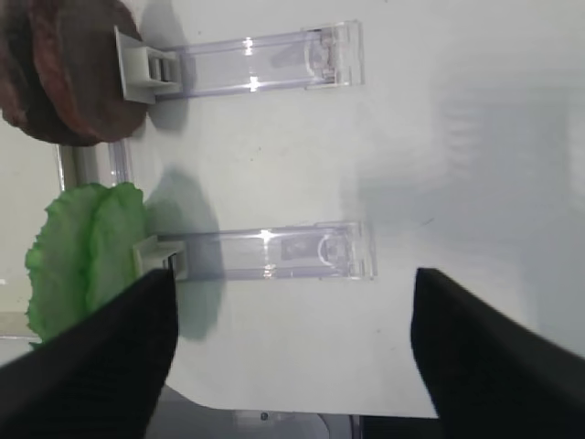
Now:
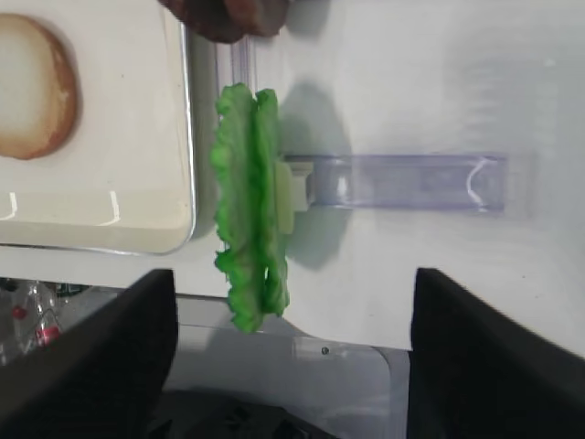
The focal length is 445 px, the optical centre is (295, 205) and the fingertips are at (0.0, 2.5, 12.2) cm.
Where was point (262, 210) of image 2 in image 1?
[87, 298]
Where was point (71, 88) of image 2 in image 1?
out of view
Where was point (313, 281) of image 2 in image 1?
[197, 351]
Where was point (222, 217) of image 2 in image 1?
[33, 312]
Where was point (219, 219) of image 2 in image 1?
[30, 314]
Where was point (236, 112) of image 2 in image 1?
[65, 214]
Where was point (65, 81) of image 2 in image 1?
out of view
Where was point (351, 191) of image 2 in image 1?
[221, 265]
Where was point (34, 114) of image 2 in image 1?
out of view
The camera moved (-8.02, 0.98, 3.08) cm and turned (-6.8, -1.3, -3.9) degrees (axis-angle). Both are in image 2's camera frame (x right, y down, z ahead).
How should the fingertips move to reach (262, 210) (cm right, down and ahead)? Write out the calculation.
Match in image 1: (87, 298)
Lens distortion: small
Without the rotation = (87, 298) rotated by (6.8, 1.3, 3.9) degrees = (98, 230)
Parallax in x = 98 − 262 = -164 px
Pixels from centre = 98 − 295 = -197 px
Depth = (focal length × move right − pixels from centre × move ahead) ÷ parallax = (445 × (-8.02) − (-197) × 3.08) ÷ (-164) = (-3568.9 − (-606.76)) ÷ (-164) = -2962.14 ÷ (-164) = 18.1 cm
Right of the camera = (x − centre x) × depth ÷ focal length = (262 − 295) × 18.1 ÷ 445 = -1.3 cm
Down from the camera = (y − centre y) × depth ÷ focal length = (210 − 205) × 18.1 ÷ 445 = 0.2 cm
From the fingertips = (right, down, depth) − fingertips = (-1.3, 0.2, 18.1) − (0.0, 2.5, 12.2) = (-1.3, -2.3, 5.9) cm
Is that point where the fingertips would close? no
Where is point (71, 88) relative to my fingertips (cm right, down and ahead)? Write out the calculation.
Match in image 1: out of view, so can't triangulate
Depth by eye ≈ 29.7 cm
Right of the camera ≈ -14.7 cm
Down from the camera ≈ -7.7 cm
From the fingertips = (right, down, depth) − fingertips = (-14.7, -7.7, 29.7) − (0.0, 2.5, 12.2) = (-14.7, -10.2, 17.5) cm
Is that point where the fingertips would close? no
